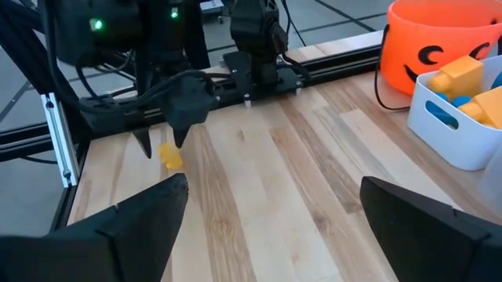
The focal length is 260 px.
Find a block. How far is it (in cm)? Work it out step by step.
Position in the image: (170, 157)
Edges: (160, 160), (179, 152)
Size in pixels = √((179 − 160)² + (160 − 152)²) = 21 px
Physical size ≈ 3.4 cm
Depth = focal length × physical size / size in pixels = 260 × 3.4 / 21 = 42.1 cm
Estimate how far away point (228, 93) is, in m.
0.51
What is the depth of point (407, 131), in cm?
41.6
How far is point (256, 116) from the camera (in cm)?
48.2
